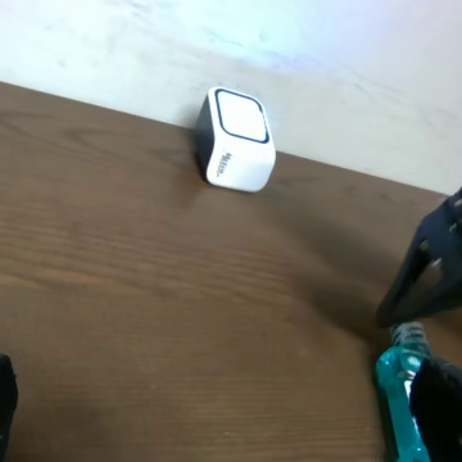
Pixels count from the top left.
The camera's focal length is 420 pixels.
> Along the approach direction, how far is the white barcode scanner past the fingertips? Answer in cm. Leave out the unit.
43.5
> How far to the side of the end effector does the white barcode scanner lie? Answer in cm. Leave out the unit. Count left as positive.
-3.0
